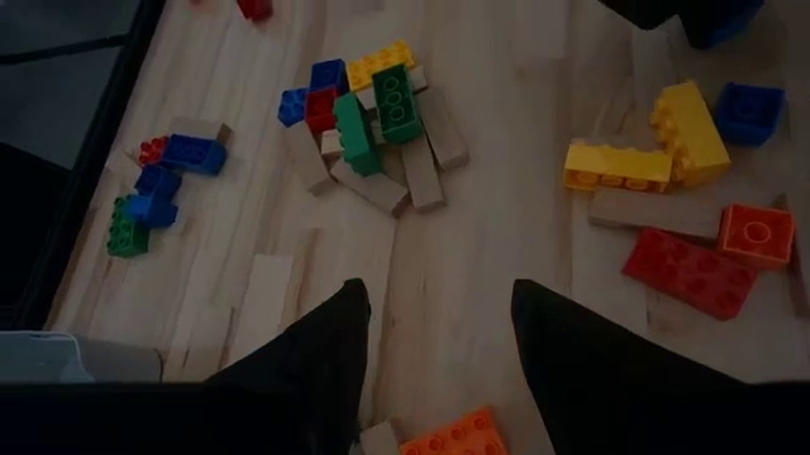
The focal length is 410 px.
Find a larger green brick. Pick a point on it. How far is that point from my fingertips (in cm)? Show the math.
Where the fingertips would meet: pixel (445, 302), depth: about 11.0 cm
Larger green brick: pixel (398, 111), depth: about 34.0 cm
Ahead = object depth - fingertip depth = 34.0 - 11.0 = 23.0 cm
Right of the fingertips: about -1.8 cm
Down from the fingertips: about -11.8 cm
Total distance = sqrt(ahead^2 + right^2 + down^2) = sqrt(23.0^2 + (-1.8)^2 + (-11.8)^2) = 25.9 cm
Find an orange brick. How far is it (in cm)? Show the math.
Pixel: (757, 229)
Edges: (751, 265), (761, 209)
Span in pixels = sqrt((761 - 751)^2 + (265 - 209)^2) = 57 px
Actual span: about 3.5 cm
Depth = focal length * actual span / span in pixels = 410 * 3.5 / 57 = 25.2 cm
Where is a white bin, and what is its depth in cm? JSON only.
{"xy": [46, 358], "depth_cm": 38.7}
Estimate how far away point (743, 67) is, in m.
0.30
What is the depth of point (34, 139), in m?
2.10
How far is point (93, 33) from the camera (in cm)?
226.3
